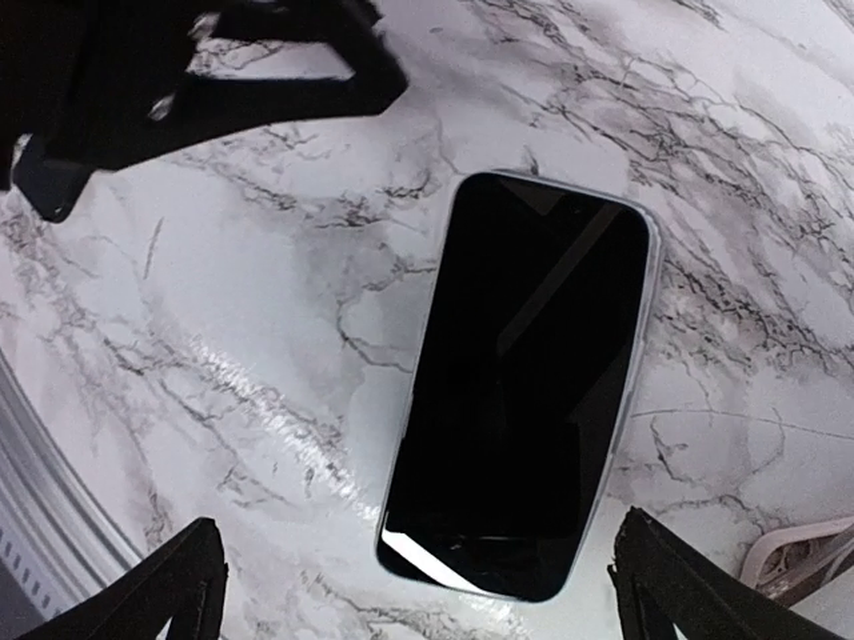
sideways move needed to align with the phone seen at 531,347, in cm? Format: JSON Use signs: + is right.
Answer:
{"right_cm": 3.7}
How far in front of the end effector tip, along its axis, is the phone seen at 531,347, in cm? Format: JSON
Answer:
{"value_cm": 6.7}
